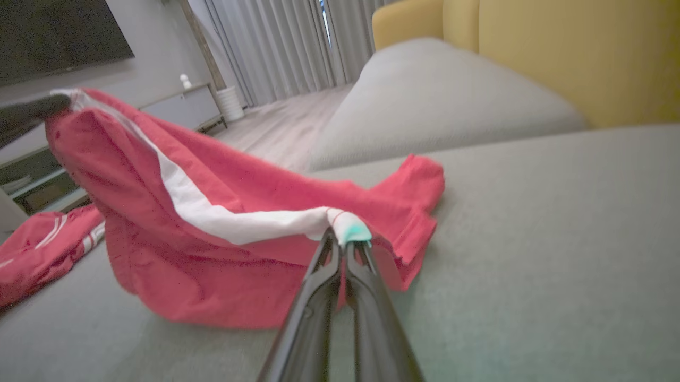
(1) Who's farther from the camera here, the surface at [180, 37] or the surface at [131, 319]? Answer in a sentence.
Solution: In terms of distance to the camera, between the surface at [180, 37] and the surface at [131, 319] the larger belongs to the surface at [180, 37].
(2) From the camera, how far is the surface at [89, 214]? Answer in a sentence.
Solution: From the lens, the surface at [89, 214] is about 39 cm away.
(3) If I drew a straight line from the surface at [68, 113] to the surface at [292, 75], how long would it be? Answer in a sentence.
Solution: The real-world distance between the surface at [68, 113] and the surface at [292, 75] is approximately 381 cm.
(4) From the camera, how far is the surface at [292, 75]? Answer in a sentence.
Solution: The distance from the camera to the surface at [292, 75] is 353 cm.
